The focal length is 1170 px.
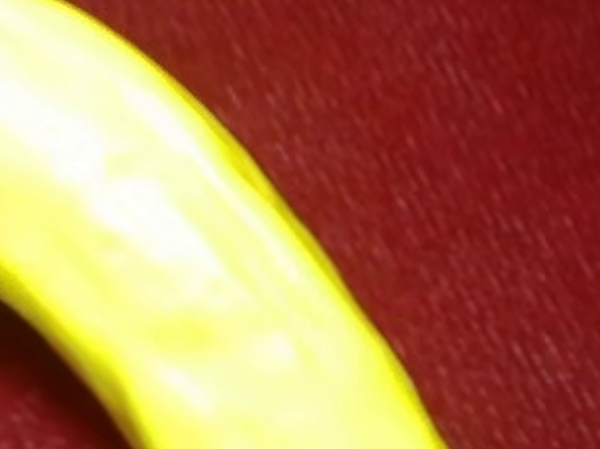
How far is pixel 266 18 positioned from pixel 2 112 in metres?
0.056

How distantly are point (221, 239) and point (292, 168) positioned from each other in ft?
0.148

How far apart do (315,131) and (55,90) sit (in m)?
0.051

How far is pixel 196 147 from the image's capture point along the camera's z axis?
125 millimetres

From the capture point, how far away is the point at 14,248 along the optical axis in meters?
0.123

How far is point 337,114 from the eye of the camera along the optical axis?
167 millimetres

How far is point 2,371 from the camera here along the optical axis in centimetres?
15.2

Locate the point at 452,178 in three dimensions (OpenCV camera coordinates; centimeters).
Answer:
(2.2, -0.6, 16.7)

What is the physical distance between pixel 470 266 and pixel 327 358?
5.0cm

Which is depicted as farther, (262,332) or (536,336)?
(536,336)

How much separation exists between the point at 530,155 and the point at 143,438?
76mm

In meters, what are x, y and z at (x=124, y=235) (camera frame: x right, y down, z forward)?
(-0.018, 0.001, 0.120)

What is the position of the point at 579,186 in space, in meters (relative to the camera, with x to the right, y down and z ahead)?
(0.040, -0.005, 0.170)

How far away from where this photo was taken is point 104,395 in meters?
0.125

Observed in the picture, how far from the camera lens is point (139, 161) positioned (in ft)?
0.402

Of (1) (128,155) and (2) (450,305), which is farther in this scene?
(2) (450,305)

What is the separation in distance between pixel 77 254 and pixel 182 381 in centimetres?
1.7

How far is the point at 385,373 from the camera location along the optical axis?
4.84 inches

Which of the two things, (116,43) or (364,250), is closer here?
(116,43)

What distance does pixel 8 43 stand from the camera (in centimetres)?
12.5

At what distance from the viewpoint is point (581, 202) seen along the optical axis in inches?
6.66
